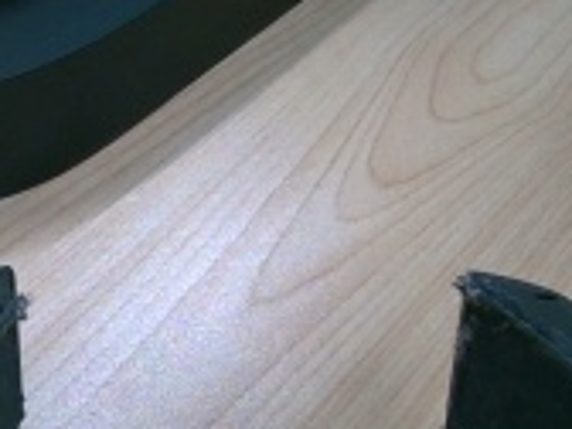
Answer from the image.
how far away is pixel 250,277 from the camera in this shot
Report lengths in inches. Pixel 250,277 is at a depth of 6.0 inches.
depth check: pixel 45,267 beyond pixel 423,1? No
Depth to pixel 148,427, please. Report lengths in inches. Judging by eye, pixel 148,427 is 5.0 inches from the camera.
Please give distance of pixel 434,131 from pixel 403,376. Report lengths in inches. As the crow flies, pixel 434,131 to pixel 403,376 is 2.8 inches.
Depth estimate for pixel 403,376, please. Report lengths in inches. From the viewpoint of this photo, pixel 403,376 is 5.5 inches away.
